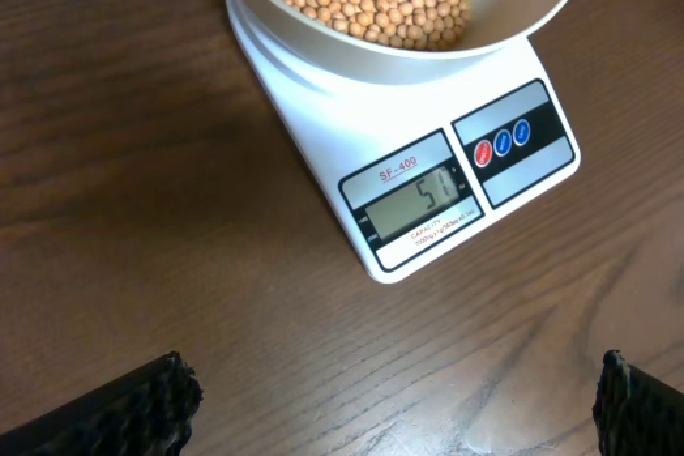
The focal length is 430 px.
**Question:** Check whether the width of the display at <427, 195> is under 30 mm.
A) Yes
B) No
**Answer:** A

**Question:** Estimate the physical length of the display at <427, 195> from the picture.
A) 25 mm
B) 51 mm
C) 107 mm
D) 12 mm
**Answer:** B

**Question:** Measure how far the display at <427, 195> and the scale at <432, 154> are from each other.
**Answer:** 22 mm

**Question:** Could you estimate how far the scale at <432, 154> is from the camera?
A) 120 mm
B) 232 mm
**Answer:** B

